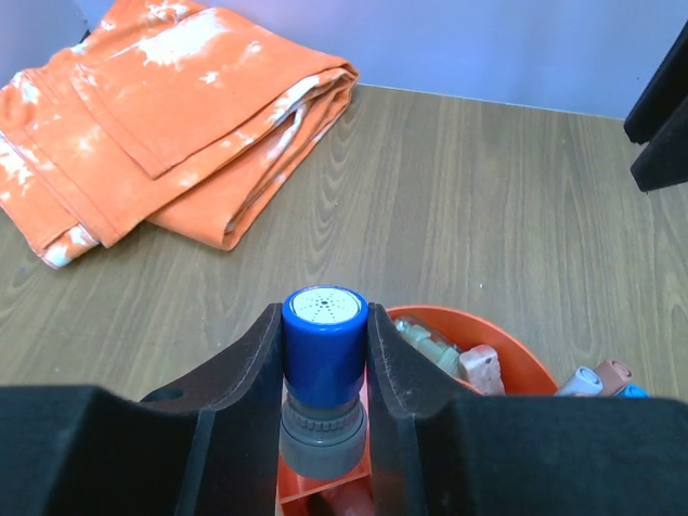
> Please compute the straight-line distance between pixel [589, 202] and pixel [265, 165].
1. 8 centimetres
2. 29 centimetres
3. 15 centimetres
2
> Work out how far pixel [640, 33] is from the camera's viewpoint.
1. 40 centimetres
2. 314 centimetres
3. 158 centimetres
4. 79 centimetres
1
> Estimate the camera's range to pixel [268, 359].
1. 14 centimetres
2. 10 centimetres
2
> Give the 3D distance separating pixel [287, 137] and pixel [310, 486].
1. 29 centimetres
2. 16 centimetres
1
